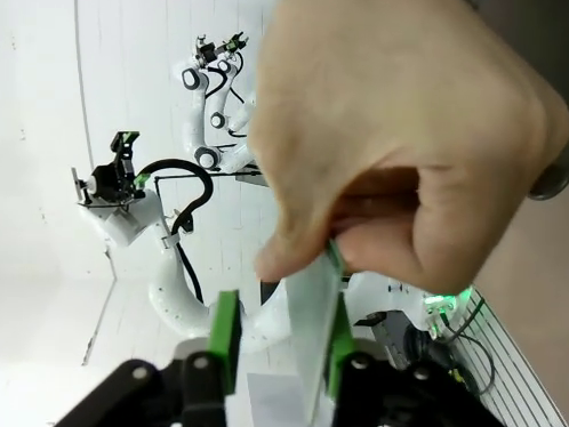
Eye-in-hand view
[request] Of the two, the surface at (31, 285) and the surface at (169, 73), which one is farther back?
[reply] The surface at (31, 285)
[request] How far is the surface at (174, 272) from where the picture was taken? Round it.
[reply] Approx. 1.0 m
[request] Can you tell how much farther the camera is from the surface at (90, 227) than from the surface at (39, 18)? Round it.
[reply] Approx. 0.9 m
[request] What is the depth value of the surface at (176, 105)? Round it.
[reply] Approx. 3.1 m
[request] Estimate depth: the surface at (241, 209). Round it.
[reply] Approx. 3.5 m
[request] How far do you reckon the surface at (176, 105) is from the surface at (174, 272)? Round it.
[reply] Approx. 2.3 m
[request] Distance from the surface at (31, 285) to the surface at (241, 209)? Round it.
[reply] Approx. 2.3 m
